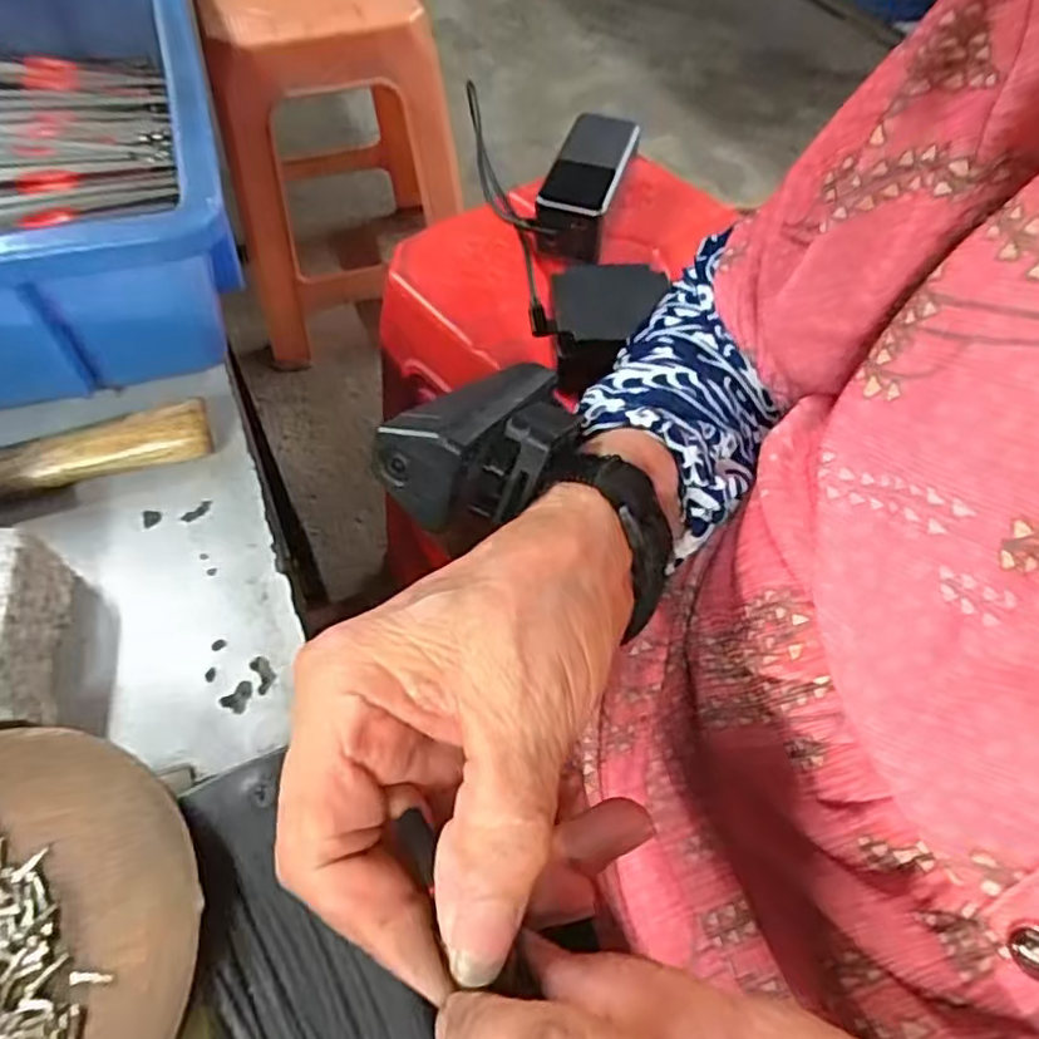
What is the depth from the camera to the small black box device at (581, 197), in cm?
59.0
